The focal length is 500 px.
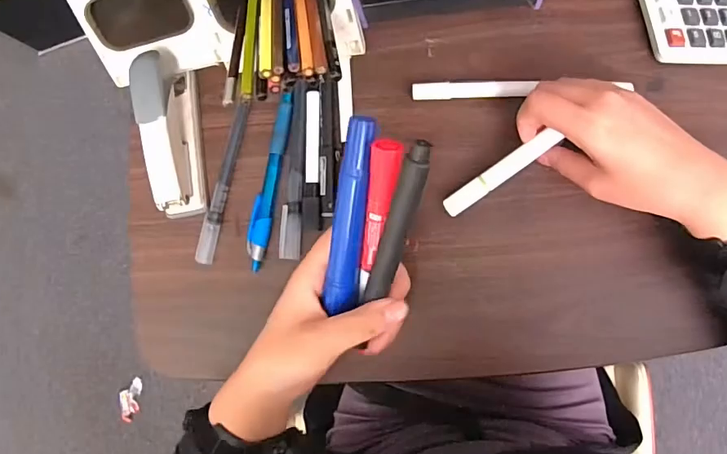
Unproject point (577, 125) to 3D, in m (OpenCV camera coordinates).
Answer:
(0.123, -0.057, 0.265)

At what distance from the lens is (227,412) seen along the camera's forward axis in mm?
311

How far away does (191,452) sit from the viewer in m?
0.31

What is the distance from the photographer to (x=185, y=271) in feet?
1.23

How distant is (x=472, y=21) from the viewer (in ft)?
1.14

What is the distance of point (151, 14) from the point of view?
37.4 cm

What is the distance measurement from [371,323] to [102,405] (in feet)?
4.19

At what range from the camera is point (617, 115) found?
0.839ft

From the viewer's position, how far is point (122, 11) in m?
0.37

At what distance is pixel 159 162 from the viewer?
0.34 metres

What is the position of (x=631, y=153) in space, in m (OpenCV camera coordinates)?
(0.154, -0.041, 0.256)

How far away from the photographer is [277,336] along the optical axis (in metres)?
0.29

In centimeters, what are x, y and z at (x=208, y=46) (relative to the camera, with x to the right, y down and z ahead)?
(-12.1, -14.2, 36.4)

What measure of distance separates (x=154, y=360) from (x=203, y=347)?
5.2cm
